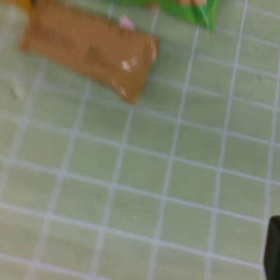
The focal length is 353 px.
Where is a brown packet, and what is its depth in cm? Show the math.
Location: (89, 46)
Endpoints: (76, 71), (102, 17)
Size in the image = √((102 - 76)² + (71 - 17)²) = 60 px
Physical size ≈ 5.4 cm
Depth = focal length × physical size / size in the image = 353 × 5.4 / 60 = 31.8 cm
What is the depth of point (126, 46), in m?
0.314
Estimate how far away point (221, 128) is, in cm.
36.2
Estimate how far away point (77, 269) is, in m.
0.300
